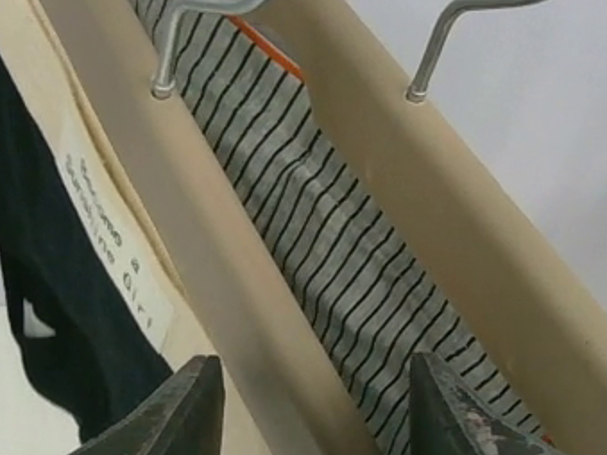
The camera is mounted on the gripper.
Of the point at (555, 330) and the point at (111, 156), the one with the larger depth is the point at (111, 156).
The Euclidean distance from the point at (111, 156) to the point at (512, 51) measures 35.7 centimetres.
Behind the point at (366, 167), at a greater camera distance, sits the point at (512, 51), by 29.4 centimetres.
